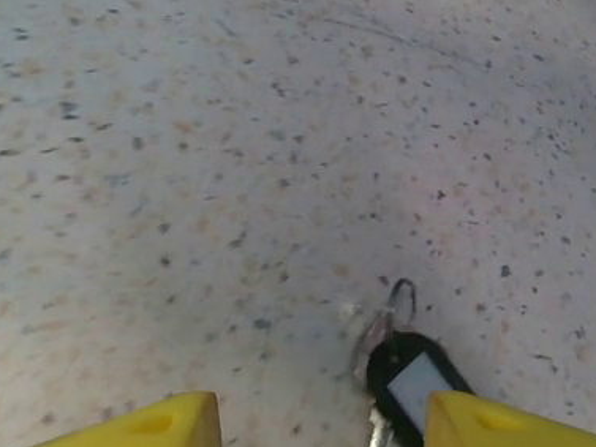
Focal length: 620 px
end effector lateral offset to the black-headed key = Right 0.8 in.
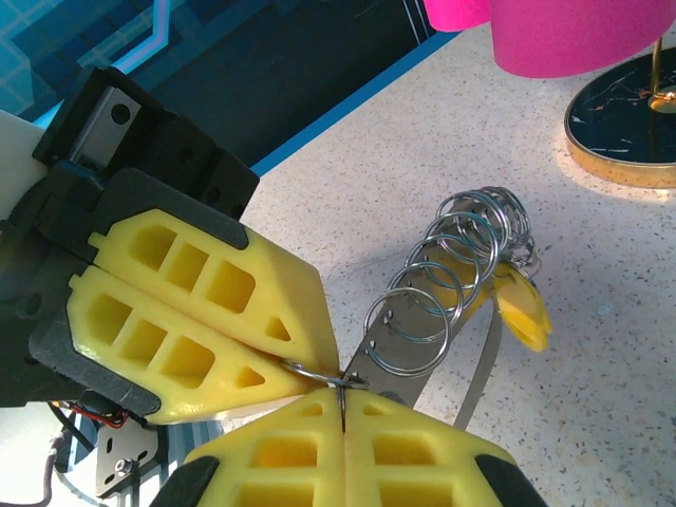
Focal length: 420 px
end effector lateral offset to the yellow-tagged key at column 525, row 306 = Right 2.6 in.
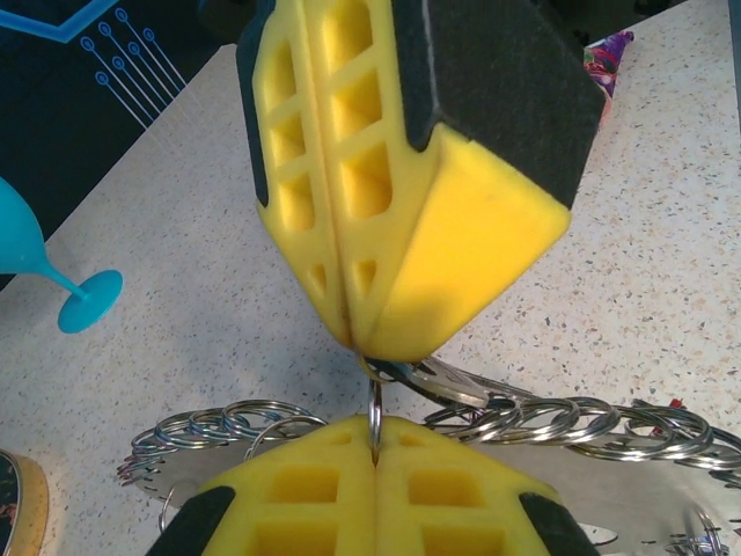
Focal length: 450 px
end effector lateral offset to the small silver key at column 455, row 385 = Right 0.6 in.
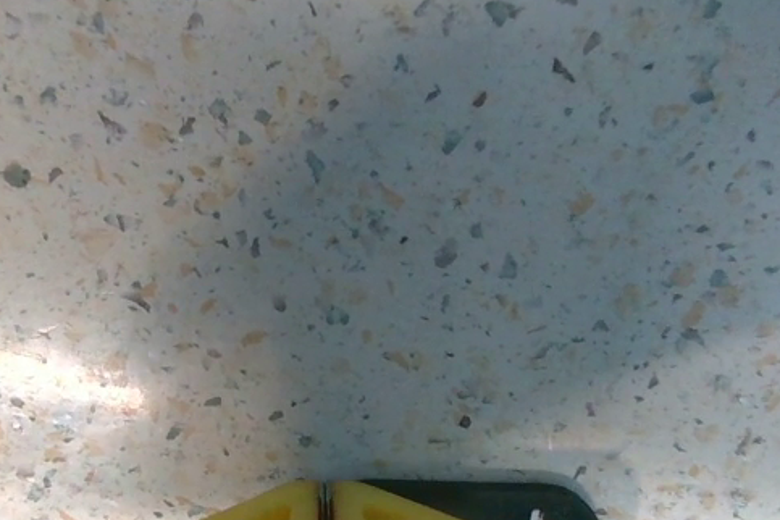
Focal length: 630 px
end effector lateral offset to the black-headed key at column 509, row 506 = Right 1.2 in.
